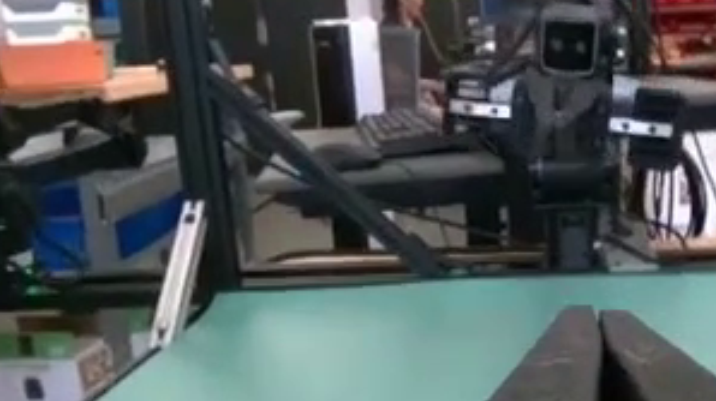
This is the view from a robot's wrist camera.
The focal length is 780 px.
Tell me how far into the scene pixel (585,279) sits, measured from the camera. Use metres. 0.789 metres
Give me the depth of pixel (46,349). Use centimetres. 293.8 centimetres
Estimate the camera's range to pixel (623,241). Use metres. 0.785 metres
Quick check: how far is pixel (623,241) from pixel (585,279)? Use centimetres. 5.8 centimetres
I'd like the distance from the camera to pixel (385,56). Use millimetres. 2240 millimetres
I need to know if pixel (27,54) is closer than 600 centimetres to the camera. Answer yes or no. yes
